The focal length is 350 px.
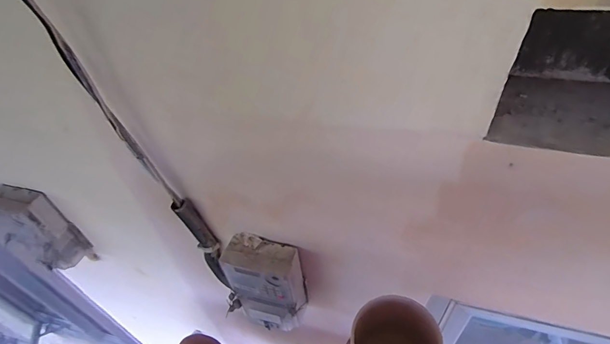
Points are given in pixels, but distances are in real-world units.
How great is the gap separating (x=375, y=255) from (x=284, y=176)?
194 mm

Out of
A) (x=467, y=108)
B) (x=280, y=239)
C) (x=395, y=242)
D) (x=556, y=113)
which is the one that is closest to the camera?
(x=467, y=108)

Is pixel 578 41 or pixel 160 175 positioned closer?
pixel 578 41

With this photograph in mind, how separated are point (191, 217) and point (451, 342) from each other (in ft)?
1.826

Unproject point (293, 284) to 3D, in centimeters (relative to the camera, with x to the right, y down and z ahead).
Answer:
(-1.8, 18.1, 56.5)

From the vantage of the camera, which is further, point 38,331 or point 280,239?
point 38,331

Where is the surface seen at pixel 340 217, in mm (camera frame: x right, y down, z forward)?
(48, 62, 476)

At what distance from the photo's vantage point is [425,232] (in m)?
0.450

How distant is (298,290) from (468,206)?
0.333 m

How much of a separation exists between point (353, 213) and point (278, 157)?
124 mm

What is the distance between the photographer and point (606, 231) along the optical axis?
1.222 feet

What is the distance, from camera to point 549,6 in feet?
0.797

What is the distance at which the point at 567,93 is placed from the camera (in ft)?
1.200

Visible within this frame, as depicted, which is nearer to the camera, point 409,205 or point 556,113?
point 556,113

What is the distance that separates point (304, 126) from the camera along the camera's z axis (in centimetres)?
39.4

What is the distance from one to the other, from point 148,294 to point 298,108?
2.707ft

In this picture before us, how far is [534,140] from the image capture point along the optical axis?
329 millimetres

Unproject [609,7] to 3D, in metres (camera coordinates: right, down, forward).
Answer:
(0.203, -0.109, 0.233)

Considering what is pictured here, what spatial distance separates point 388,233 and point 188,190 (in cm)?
30.7

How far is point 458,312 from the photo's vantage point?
24.23 inches

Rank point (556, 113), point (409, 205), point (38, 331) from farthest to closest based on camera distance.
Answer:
point (38, 331)
point (409, 205)
point (556, 113)

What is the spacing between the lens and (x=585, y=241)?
0.394 metres

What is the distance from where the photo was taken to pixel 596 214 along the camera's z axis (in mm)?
360
